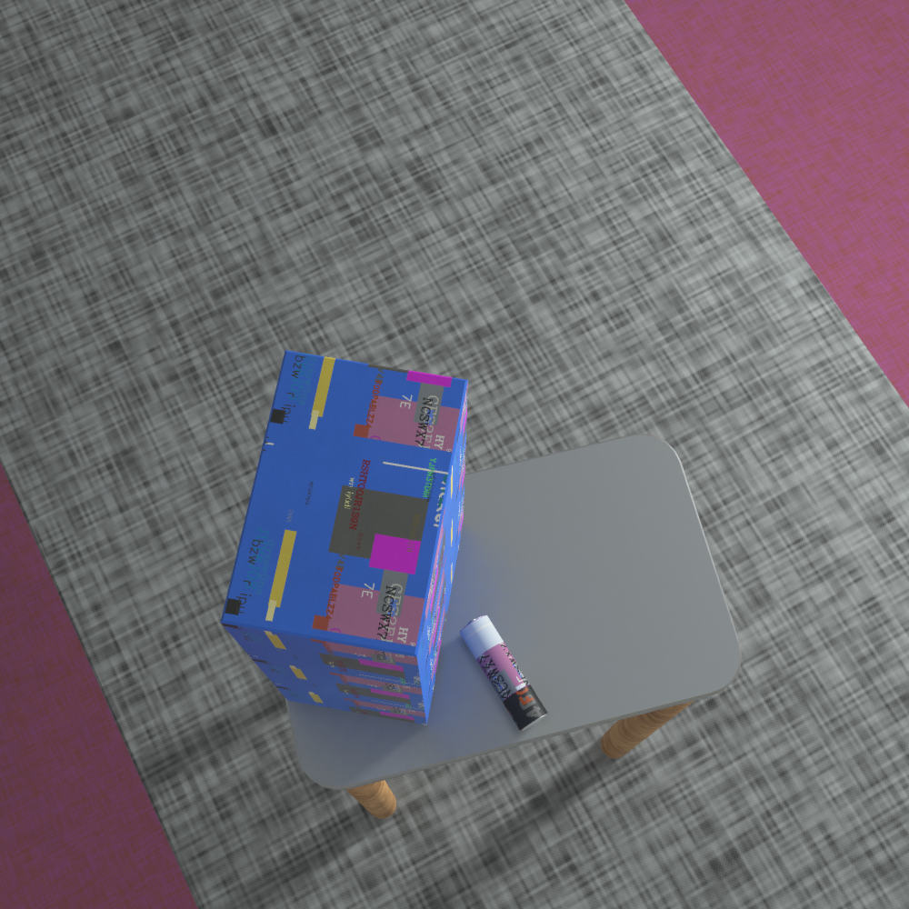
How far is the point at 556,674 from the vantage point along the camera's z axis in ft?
1.82

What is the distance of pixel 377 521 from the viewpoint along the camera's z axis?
1.308 ft

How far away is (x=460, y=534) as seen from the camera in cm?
56.5

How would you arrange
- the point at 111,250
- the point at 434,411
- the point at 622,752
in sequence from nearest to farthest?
the point at 434,411
the point at 622,752
the point at 111,250

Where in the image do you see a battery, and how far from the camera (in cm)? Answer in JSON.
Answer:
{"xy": [503, 673], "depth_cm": 54.1}

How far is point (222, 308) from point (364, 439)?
576 mm

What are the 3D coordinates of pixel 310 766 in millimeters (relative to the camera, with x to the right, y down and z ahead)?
(-62, 134, 542)

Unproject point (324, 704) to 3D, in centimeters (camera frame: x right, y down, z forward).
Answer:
(-5.6, 10.7, 54.2)

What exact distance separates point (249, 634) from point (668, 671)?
0.737 feet

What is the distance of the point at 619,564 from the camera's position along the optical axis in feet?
1.87

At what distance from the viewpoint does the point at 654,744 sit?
0.85 m

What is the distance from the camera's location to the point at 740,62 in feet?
6.35

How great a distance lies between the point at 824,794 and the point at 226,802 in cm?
39.6

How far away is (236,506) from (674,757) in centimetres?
35.0

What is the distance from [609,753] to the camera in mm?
833

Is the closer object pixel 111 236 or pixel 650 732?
pixel 650 732

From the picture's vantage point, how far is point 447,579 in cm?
51.2

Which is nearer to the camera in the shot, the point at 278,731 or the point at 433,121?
the point at 278,731
